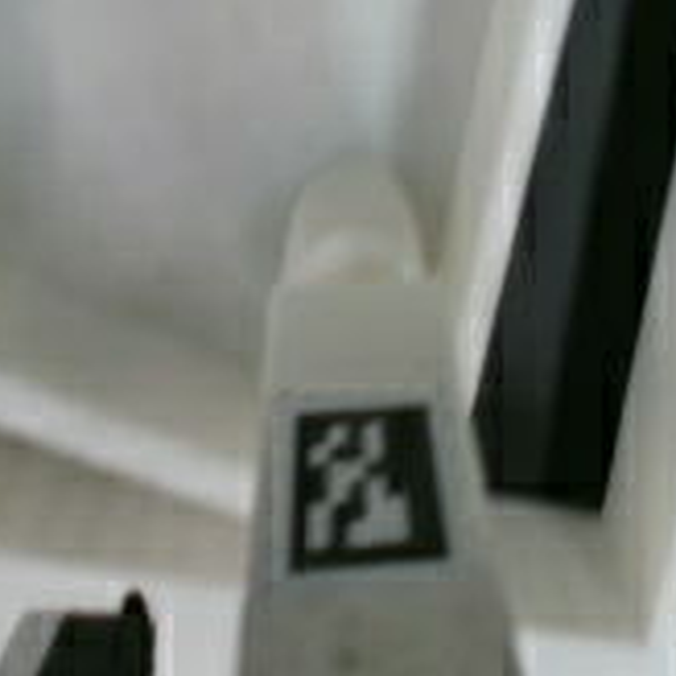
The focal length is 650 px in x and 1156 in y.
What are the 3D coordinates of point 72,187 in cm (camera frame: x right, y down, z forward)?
(-5.9, -1.9, 15.0)

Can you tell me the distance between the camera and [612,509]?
17.4cm

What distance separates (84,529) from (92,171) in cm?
4.5

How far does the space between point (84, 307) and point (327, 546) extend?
0.093 meters

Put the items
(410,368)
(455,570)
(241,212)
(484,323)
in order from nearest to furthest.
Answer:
(455,570) → (410,368) → (484,323) → (241,212)

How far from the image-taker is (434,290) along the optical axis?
4.48 inches

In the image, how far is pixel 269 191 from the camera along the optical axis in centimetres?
15.0

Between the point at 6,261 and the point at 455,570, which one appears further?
the point at 6,261

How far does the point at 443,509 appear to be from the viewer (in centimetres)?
8.6

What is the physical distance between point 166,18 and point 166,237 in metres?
0.028

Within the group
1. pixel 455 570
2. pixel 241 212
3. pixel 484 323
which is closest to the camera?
pixel 455 570

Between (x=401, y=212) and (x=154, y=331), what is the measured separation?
6.1 centimetres

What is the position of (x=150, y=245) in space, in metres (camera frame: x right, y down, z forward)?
(-0.043, -0.012, 0.154)

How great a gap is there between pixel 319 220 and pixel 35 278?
0.068 m

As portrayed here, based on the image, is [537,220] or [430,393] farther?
[537,220]

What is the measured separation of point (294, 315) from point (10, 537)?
75mm

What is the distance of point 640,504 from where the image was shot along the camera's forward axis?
0.526 ft

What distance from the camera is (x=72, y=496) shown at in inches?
6.00

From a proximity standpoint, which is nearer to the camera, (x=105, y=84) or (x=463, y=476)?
(x=463, y=476)

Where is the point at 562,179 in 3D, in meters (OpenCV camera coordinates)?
(0.054, -0.021, 0.153)

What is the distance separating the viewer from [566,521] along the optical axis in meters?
0.174

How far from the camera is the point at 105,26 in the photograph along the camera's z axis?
0.462ft

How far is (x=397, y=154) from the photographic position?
0.487 ft
